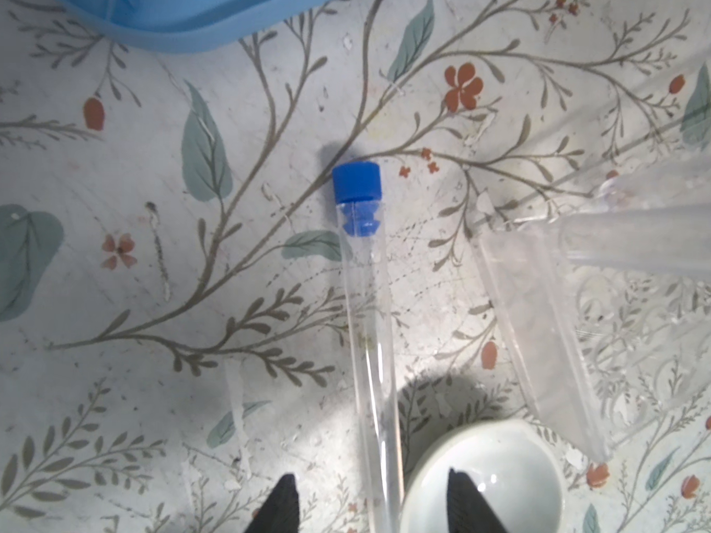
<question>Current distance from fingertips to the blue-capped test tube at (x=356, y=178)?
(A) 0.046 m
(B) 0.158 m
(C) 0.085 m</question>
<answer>C</answer>
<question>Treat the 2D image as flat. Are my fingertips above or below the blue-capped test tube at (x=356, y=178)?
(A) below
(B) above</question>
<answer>A</answer>
